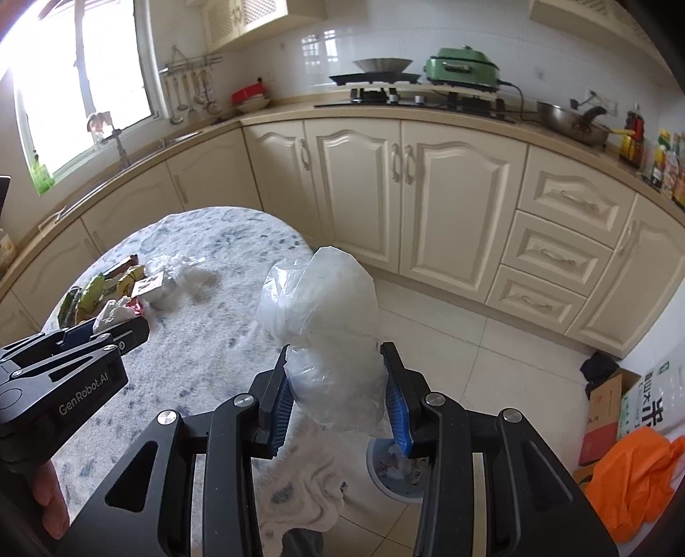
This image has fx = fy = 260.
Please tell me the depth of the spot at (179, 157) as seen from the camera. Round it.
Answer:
The spot at (179, 157) sits about 35 in away.
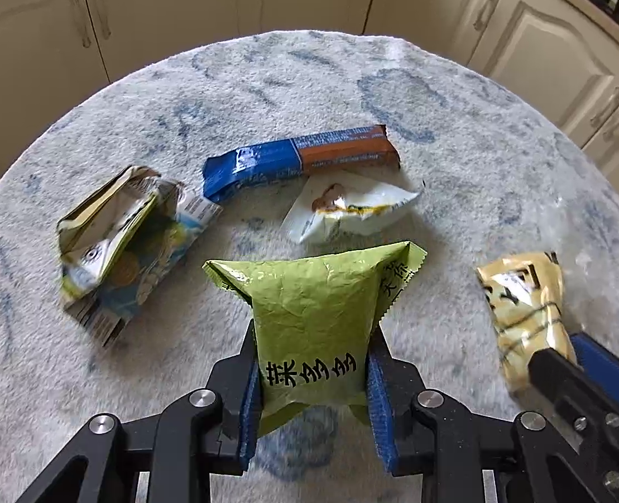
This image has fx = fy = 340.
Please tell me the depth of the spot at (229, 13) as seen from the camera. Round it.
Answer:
The spot at (229, 13) sits about 27 in away.
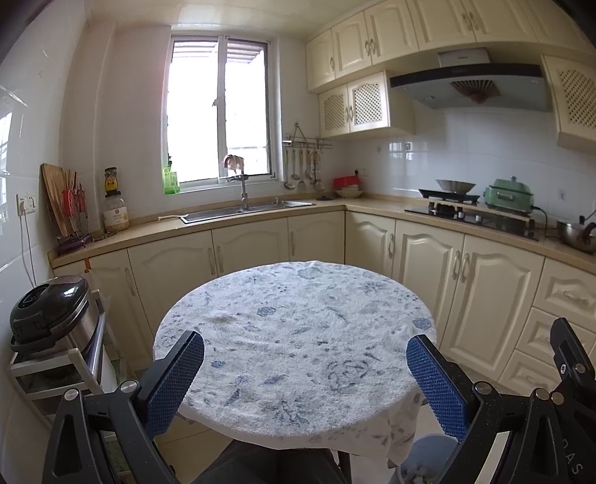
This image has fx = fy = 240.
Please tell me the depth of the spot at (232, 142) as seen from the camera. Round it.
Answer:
The spot at (232, 142) sits about 70 in away.
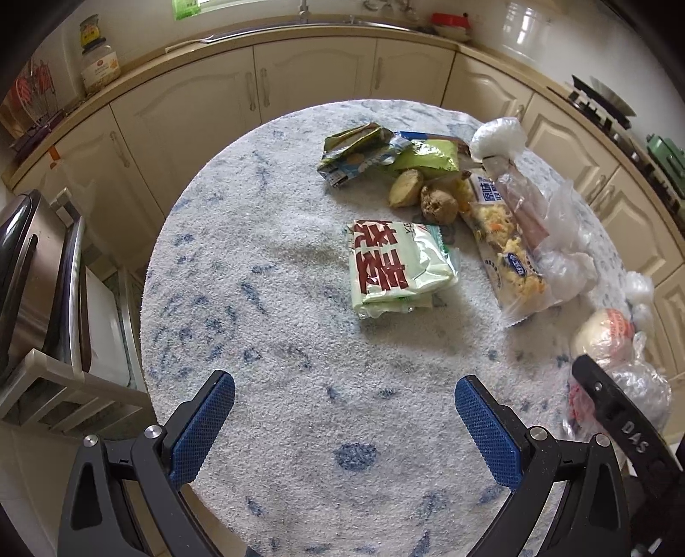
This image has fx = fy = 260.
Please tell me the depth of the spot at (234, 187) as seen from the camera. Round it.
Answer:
The spot at (234, 187) sits about 8 in away.
